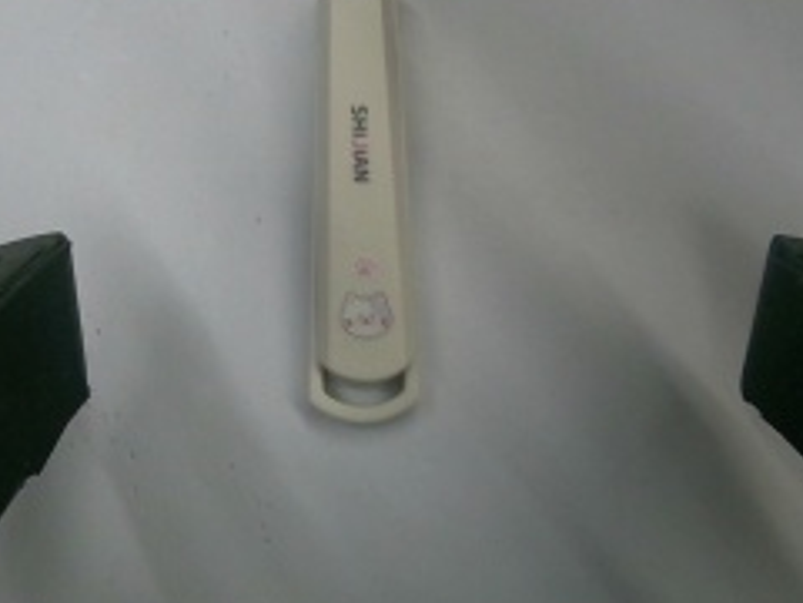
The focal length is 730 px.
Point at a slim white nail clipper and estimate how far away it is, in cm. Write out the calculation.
Location: (363, 366)
Opposite edges: (316, 194), (403, 194)
Apparent size = 403 - 316 = 87 px
Actual size ≈ 1.3 cm
Distance = focal length · actual size / apparent size = 730 · 1.3 / 87 = 10.9 cm
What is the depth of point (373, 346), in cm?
10.1
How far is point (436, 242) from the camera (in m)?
0.114
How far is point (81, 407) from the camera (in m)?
0.105
